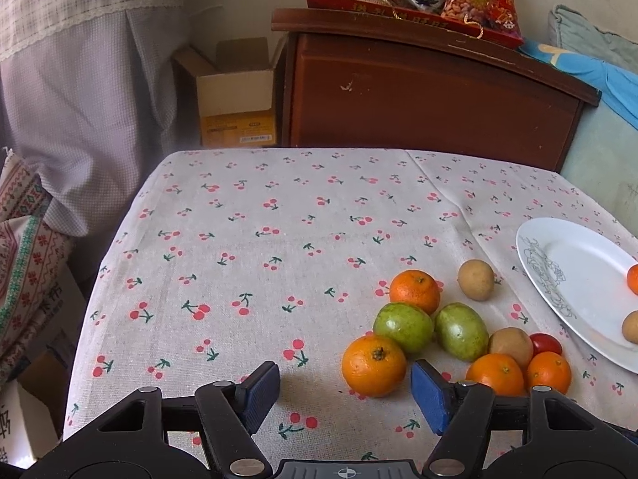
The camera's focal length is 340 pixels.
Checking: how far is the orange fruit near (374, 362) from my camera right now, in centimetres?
In camera coordinates, the orange fruit near (374, 362) has a depth of 15.5 cm.
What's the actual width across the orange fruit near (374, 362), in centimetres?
To fit around the orange fruit near (374, 362), the fingers should spread 3.0 cm.
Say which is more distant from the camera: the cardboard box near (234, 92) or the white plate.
Out of the cardboard box near (234, 92) and the white plate, the one further from the camera is the cardboard box.
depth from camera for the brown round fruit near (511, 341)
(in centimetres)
Relative to the camera, the brown round fruit near (511, 341) sits at a depth of 17.7 cm.
